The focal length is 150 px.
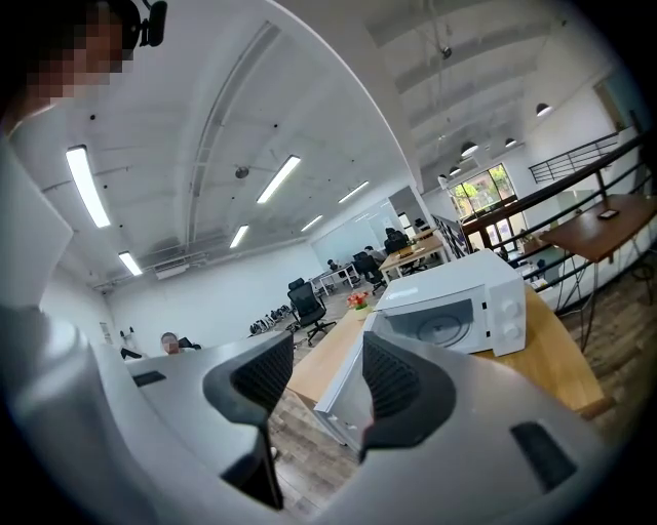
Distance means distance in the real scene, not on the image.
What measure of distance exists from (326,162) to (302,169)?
2.278ft

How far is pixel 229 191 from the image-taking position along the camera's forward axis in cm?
293.7

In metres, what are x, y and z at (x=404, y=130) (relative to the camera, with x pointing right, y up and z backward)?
(0.844, 1.435, -1.321)

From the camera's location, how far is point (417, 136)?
327.9 centimetres

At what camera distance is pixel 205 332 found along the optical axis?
3.431 m

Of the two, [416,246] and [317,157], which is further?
[317,157]

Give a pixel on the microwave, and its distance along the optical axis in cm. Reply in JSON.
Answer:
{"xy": [457, 306], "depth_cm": 51.5}

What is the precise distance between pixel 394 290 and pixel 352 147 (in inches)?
163.10

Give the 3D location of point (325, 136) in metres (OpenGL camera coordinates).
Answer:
(-0.068, 2.612, -2.783)

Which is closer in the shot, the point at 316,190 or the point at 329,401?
the point at 329,401

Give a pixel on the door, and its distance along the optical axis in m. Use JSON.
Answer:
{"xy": [344, 395], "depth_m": 0.242}

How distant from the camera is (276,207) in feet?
15.310

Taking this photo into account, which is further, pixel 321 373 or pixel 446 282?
pixel 321 373

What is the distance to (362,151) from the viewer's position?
12.265ft

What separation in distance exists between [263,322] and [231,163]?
14.594 ft

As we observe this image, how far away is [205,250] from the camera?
12.509 ft

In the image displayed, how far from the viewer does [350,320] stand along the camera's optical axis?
3.631 feet

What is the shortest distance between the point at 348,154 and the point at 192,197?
3.789 meters

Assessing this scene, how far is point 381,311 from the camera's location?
497 millimetres
